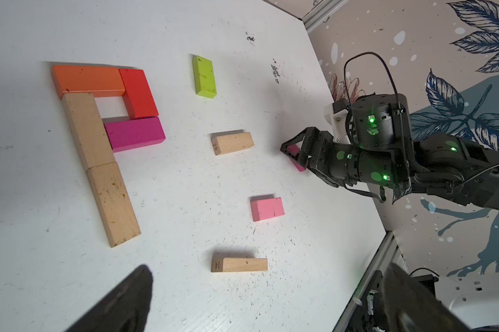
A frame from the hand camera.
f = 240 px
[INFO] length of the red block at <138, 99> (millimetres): 61
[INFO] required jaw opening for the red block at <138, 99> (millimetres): 32
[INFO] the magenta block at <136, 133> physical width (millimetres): 31
